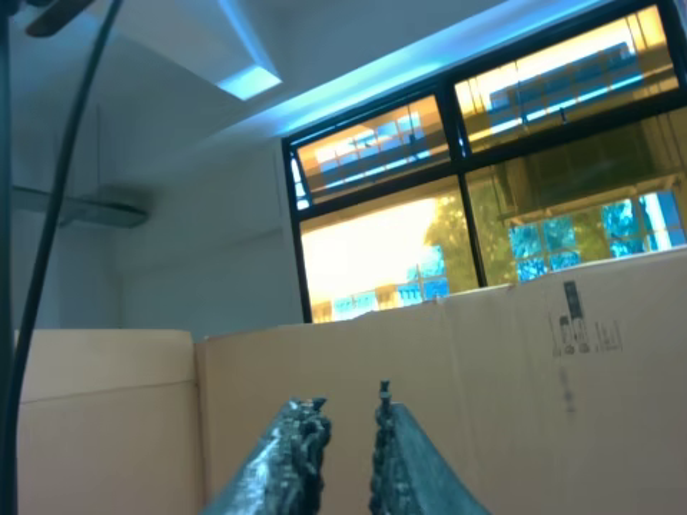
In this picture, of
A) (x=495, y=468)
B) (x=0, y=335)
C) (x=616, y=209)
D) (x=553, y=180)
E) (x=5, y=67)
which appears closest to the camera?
(x=0, y=335)

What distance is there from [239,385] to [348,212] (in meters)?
2.279

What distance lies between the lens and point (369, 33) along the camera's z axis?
2667 millimetres

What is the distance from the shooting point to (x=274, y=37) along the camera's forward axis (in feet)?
9.787

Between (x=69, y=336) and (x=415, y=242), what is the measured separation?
91.74 inches

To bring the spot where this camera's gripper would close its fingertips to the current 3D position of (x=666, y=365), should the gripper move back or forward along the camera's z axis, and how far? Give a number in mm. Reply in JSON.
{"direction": "forward", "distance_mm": 631}

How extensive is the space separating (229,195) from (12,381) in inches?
142.36

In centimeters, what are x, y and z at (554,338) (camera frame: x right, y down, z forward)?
(37.6, 14.4, 81.6)

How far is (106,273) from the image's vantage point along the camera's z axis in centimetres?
429.1

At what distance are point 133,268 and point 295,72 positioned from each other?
236.9 cm

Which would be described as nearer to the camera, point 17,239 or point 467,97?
point 467,97

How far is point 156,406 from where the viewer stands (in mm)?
1192

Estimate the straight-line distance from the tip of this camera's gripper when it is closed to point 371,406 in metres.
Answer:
0.935

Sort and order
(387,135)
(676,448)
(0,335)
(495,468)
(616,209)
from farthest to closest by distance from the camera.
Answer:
(387,135), (616,209), (495,468), (676,448), (0,335)

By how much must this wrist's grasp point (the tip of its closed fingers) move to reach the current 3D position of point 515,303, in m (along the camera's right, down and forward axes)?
(0.320, 0.052, 0.764)

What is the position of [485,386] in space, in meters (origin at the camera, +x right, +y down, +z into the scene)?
(0.269, 0.244, 0.869)

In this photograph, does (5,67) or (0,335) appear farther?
(5,67)

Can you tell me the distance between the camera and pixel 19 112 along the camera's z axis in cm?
380.4

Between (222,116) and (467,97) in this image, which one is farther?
(222,116)

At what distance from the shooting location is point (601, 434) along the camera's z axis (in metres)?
0.761

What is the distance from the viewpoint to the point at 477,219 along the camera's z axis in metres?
2.910

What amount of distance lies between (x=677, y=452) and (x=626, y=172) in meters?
2.212

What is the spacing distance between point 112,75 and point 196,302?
6.051 feet

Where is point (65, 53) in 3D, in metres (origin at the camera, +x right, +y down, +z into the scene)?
(-1.928, -1.414, 3.224)

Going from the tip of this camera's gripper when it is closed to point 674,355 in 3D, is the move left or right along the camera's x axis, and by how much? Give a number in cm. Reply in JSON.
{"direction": "right", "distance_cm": 52.5}

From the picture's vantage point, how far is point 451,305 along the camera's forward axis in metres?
0.924

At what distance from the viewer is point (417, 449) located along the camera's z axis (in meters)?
0.071
